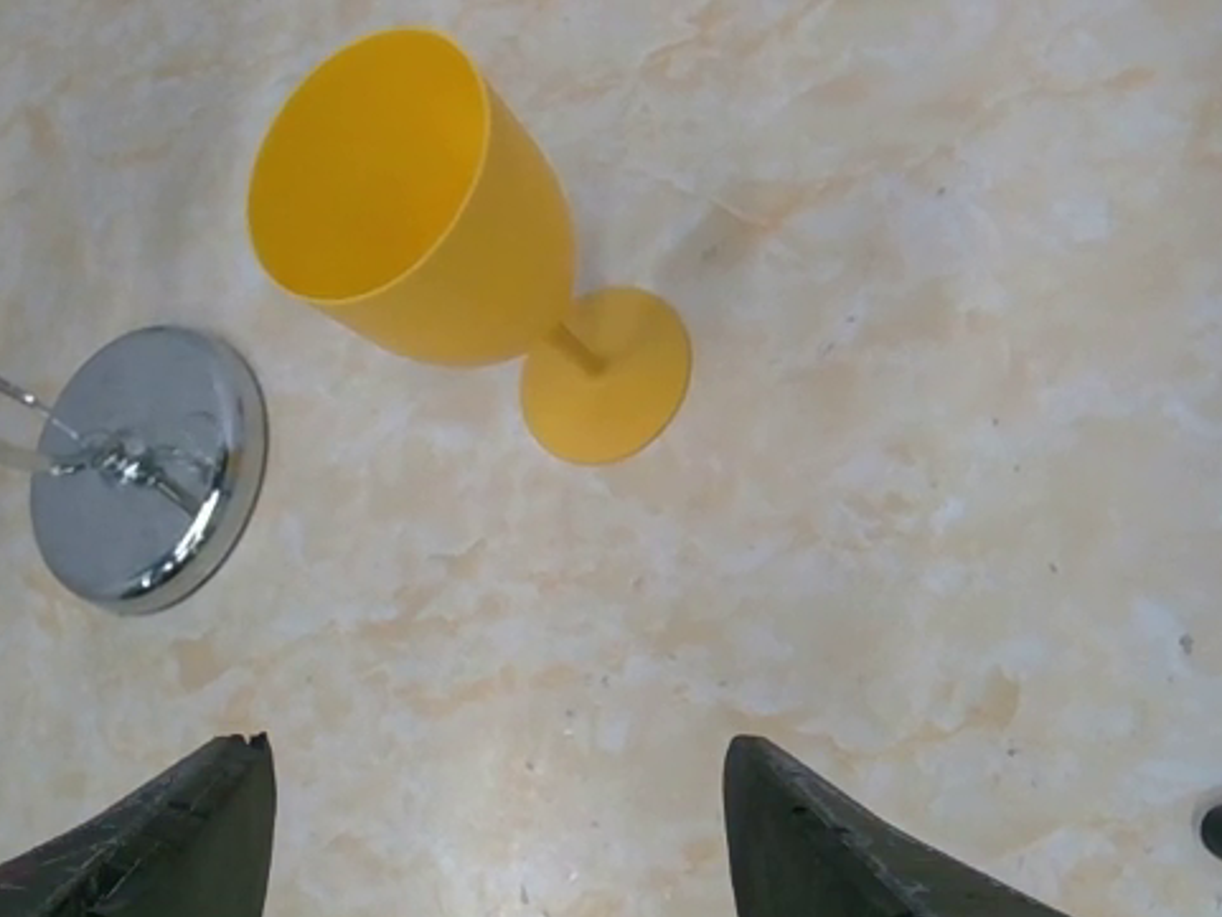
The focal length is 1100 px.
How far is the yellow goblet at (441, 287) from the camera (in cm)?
32.3
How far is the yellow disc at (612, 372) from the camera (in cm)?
43.4
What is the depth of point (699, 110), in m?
0.449
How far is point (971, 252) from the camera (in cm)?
38.6
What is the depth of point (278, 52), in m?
0.578
